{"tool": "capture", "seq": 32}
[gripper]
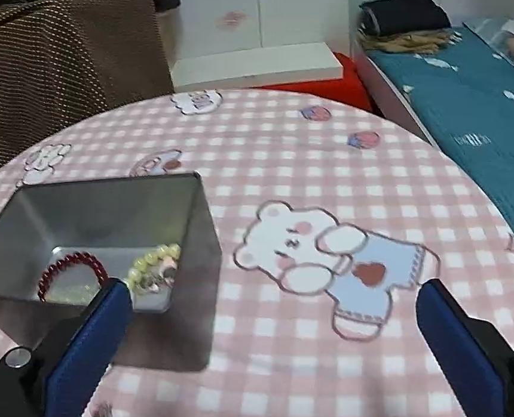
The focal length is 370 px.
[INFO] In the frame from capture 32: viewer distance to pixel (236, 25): 136.7 cm
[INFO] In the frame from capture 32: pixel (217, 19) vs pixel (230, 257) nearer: Pixel (230, 257)
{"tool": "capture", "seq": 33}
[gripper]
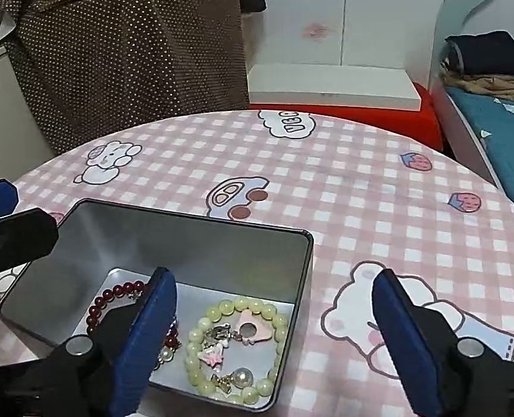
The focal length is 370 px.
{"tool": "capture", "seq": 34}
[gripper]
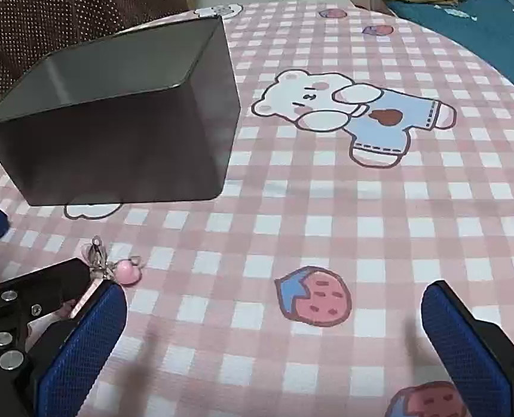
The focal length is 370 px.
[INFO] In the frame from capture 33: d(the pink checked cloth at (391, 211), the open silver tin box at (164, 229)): 17.7 cm
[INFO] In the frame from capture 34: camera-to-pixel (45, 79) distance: 19.2 cm
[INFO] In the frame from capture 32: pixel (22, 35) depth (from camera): 63.6 cm
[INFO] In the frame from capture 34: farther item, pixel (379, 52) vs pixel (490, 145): Pixel (379, 52)
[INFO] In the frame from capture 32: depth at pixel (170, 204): 22.9 cm
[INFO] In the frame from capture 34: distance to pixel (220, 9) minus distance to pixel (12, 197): 19.0 cm
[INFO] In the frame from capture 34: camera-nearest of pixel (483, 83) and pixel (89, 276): Pixel (89, 276)
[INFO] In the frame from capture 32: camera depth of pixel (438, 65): 107.5 cm
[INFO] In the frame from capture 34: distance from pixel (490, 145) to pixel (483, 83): 7.9 cm
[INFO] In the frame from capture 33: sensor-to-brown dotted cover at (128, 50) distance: 68.9 cm
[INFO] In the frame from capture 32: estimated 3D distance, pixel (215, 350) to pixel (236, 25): 142.8 cm
